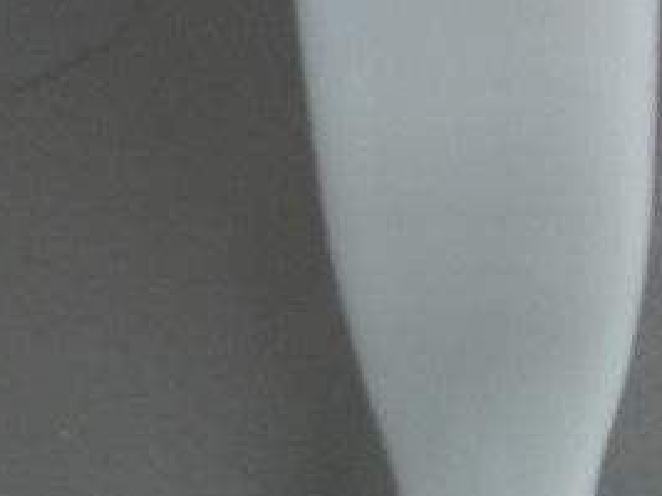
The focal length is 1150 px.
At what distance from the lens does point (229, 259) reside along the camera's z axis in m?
0.196

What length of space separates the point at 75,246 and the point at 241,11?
0.051 metres

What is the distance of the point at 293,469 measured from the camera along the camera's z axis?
0.215 m

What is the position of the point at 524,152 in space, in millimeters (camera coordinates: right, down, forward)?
(25, -12, 148)

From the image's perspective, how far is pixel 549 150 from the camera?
0.148m

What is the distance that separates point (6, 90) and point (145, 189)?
0.086ft

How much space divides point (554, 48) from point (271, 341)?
0.082m

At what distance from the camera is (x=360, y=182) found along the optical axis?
0.515ft

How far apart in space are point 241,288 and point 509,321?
0.183 feet

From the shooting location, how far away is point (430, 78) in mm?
145

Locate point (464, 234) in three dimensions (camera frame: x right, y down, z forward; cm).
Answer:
(1.8, -0.2, 15.3)

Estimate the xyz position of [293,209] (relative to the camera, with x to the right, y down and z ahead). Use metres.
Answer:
(-0.006, -0.006, 0.189)

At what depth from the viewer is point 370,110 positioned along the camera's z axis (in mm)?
151

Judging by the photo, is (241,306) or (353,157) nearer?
(353,157)

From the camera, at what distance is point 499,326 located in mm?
159

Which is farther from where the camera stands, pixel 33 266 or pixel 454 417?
pixel 33 266

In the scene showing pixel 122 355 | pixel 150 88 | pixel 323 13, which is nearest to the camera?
pixel 323 13

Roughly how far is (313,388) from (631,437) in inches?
2.21

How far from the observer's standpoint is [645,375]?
194mm

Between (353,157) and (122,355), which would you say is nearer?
(353,157)

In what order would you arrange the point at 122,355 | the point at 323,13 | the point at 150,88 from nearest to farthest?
the point at 323,13 < the point at 150,88 < the point at 122,355

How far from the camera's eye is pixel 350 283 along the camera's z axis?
167mm

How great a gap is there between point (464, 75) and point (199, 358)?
0.276ft
